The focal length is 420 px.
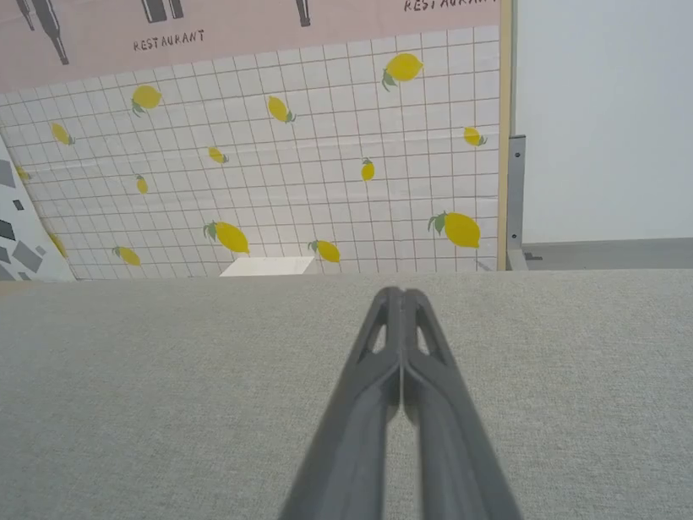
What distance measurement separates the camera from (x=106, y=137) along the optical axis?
3.489 ft

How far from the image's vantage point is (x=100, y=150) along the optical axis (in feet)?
3.559

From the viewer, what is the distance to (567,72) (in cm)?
88.1

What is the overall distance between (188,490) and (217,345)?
151 mm

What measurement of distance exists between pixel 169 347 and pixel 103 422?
91 millimetres

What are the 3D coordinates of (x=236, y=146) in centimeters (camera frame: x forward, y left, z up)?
(98.5, 25.0, 26.0)

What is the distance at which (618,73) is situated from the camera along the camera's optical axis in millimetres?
853

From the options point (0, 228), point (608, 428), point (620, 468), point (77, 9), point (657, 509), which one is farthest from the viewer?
point (0, 228)

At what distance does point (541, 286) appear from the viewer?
16.03 inches

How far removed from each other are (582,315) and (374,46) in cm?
66.9

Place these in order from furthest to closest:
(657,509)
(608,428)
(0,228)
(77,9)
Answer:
(0,228), (77,9), (608,428), (657,509)

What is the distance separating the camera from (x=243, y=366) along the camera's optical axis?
0.361 m

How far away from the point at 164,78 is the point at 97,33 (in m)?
0.168

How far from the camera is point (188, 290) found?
1.723ft

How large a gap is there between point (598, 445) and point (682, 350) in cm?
12.8

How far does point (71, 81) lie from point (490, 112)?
0.956 meters

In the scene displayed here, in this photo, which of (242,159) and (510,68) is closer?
(510,68)

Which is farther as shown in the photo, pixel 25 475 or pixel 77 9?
pixel 77 9

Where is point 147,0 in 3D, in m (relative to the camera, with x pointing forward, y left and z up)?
(0.879, 0.407, 0.533)

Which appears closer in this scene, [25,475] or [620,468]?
[620,468]

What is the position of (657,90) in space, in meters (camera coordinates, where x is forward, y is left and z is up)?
(0.845, -0.685, 0.377)

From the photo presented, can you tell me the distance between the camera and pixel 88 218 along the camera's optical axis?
1.203m

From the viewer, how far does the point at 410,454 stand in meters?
0.248
